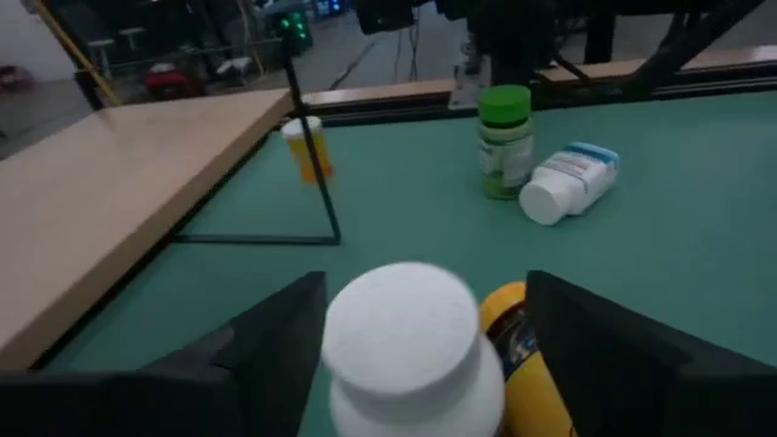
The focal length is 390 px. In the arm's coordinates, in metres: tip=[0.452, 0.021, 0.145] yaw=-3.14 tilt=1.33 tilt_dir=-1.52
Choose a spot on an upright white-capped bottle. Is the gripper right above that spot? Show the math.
Upright white-capped bottle: at (404, 334)
Where the gripper would land: (435, 330)
Gap right in the picture: about -0.010 m
Gap up in the picture: about 0.000 m
Picture right, in the arm's axes = (cos(yaw), sin(yaw)) = (cos(-3.14), sin(-3.14)) = (-1.000, -0.002)
Picture up, in the arm's axes = (-sin(yaw), cos(yaw)) = (0.002, -1.000)
Move = gap right * picture right + gap up * picture up = -0.010 * (-1.000, -0.002) + 0.000 * (0.002, -1.000) = (0.010, 0.000) m
Goal = tip + move = (0.452, 0.021) + (0.010, 0.000) = (0.462, 0.021) m
Length of the move = sqrt(0.010^2 + 0.000^2) = 0.010 m
Lined up (within 0.02 m)? 0.010 < 0.02, so yes
